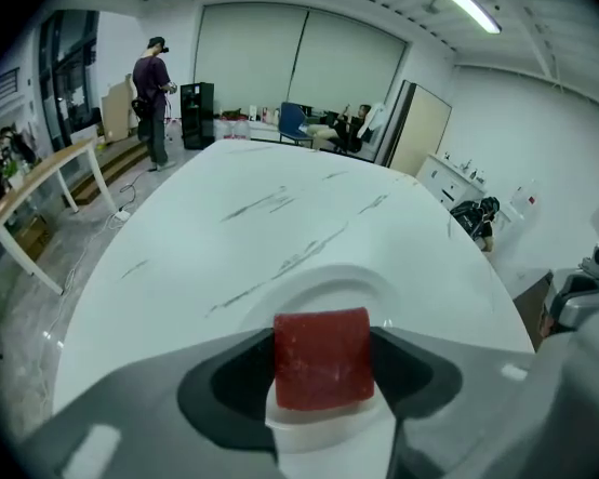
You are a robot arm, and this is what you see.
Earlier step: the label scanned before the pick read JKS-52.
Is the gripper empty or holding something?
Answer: Holding something
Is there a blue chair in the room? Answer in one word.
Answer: Yes
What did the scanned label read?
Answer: The scanned label read JKS-52.
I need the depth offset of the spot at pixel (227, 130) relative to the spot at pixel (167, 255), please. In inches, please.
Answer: Something like 87.9 in.
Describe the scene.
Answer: A gripper holds a red block over a white plate on a white table with grey marbled streaks. Behind it is a bright room with white walls, where one person stands on the left, another sits at the back and a third is low down on the right. A blue chair and a black cabinet are also near the back.
